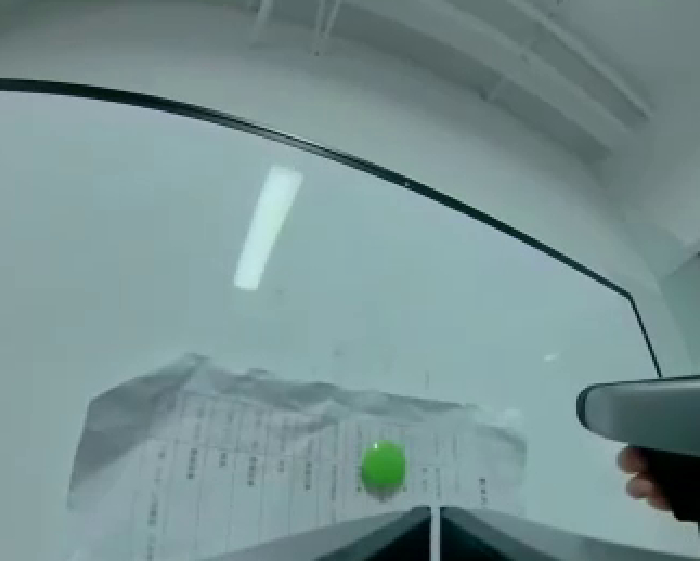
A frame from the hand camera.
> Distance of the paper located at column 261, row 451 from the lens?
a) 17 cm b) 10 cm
a
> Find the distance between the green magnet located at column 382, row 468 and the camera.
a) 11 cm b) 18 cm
b
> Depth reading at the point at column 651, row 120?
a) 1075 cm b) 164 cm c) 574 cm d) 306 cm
b
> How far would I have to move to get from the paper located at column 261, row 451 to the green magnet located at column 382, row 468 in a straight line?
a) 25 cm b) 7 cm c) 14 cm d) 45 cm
b
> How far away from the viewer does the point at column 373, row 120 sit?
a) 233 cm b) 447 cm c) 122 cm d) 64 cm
c
